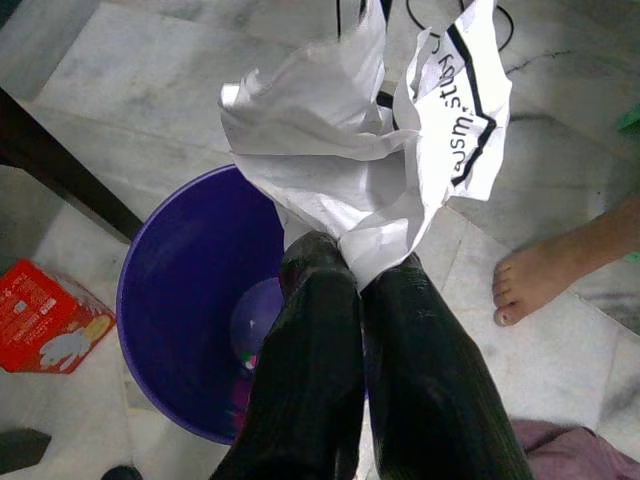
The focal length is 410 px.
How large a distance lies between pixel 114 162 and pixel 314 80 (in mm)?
771

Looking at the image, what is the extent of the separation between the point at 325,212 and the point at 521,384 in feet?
2.204

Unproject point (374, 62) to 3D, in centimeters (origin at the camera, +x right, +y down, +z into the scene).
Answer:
(1.3, -4.0, 9.2)

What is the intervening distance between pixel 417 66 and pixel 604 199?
816 mm

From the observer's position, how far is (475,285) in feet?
2.230

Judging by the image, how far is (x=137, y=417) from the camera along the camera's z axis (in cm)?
61.4

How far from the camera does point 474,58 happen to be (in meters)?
0.103

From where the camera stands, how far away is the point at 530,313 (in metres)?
0.650

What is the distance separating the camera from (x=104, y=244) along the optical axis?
2.284 feet

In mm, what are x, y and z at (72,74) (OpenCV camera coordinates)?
(-498, -331, 821)

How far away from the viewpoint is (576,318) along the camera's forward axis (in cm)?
67.6

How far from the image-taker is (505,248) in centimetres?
70.2

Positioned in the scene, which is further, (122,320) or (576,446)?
(576,446)

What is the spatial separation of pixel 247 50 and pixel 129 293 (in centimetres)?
65.3

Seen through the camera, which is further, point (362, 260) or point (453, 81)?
point (453, 81)

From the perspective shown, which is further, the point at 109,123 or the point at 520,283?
the point at 109,123

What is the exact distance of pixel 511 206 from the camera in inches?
28.70

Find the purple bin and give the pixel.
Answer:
[190,300]
